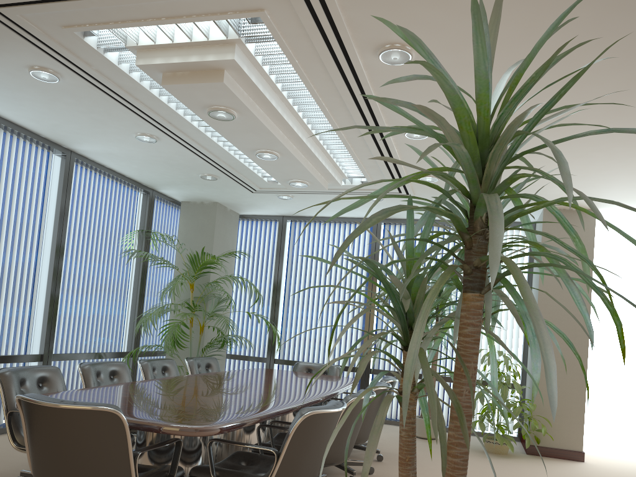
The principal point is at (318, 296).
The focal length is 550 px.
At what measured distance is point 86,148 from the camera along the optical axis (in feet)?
19.6

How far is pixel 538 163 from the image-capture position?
5173 millimetres

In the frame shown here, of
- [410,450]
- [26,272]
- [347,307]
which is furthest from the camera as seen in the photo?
[347,307]

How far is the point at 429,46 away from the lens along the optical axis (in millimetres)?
3269

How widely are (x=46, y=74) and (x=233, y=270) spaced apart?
4.90 meters

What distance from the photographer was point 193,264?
736cm

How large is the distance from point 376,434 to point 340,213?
0.60m

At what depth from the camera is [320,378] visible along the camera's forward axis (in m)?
6.16

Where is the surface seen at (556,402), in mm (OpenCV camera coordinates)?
(377, 166, 864)

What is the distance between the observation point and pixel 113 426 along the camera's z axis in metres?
2.65

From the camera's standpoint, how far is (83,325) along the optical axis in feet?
21.9

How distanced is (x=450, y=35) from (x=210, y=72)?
1.54 m

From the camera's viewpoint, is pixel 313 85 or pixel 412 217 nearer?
pixel 412 217

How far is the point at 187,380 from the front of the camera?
487 cm

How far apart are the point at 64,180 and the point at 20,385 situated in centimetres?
297

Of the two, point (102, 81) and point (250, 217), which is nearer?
point (102, 81)

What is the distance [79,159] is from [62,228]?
0.83m

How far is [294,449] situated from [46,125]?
13.7 ft

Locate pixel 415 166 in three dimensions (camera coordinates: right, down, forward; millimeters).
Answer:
(221, -296, 1247)

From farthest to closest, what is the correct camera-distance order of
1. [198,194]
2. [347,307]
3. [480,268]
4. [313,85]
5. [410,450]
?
[347,307]
[198,194]
[313,85]
[410,450]
[480,268]

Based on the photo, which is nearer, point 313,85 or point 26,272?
point 313,85

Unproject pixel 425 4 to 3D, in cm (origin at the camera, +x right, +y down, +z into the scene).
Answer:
(56, -153, 286)

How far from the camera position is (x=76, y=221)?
6.44 m
